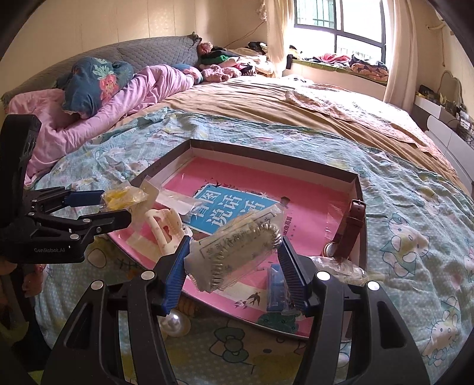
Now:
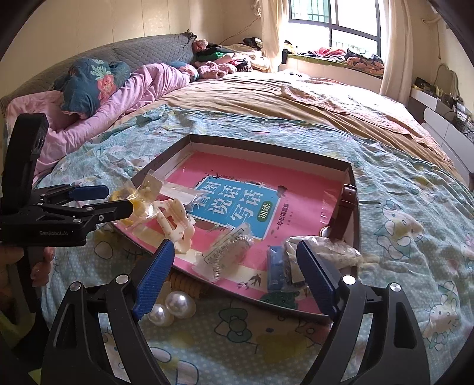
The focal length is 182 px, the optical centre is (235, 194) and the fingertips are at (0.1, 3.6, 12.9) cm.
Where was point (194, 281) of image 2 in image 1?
[188, 298]
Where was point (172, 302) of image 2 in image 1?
[165, 321]
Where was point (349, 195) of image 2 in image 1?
[357, 211]
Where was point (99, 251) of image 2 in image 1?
[92, 259]
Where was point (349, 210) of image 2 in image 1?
[357, 228]
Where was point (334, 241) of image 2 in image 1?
[340, 262]
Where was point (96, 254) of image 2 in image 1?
[89, 262]
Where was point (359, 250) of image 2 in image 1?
[366, 269]
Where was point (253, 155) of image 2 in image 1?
[256, 163]
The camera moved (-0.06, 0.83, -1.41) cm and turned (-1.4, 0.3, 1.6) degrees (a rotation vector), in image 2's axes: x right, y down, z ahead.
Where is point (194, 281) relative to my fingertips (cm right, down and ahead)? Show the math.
Match in image 1: (188, 298)
Lens distortion: too large to triangulate
Depth by eye ≈ 15.7 cm
Right of the camera ≈ -3.9 cm
Down from the camera ≈ 8.3 cm
Offset = (right, down, depth) − fingertips = (-3.9, 8.3, 15.7) − (0.1, 3.6, 12.9) = (-4.0, 4.7, 2.8) cm
Would closing now pinch that exact spot? no
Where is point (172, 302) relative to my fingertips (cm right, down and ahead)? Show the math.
Match in image 1: (165, 321)
Lens distortion: too large to triangulate
Depth by eye ≈ 12.6 cm
Right of the camera ≈ -5.2 cm
Down from the camera ≈ 9.0 cm
Offset = (right, down, depth) − fingertips = (-5.2, 9.0, 12.6) − (0.1, 3.6, 12.9) = (-5.3, 5.4, -0.3) cm
Would closing now pinch that exact spot? no
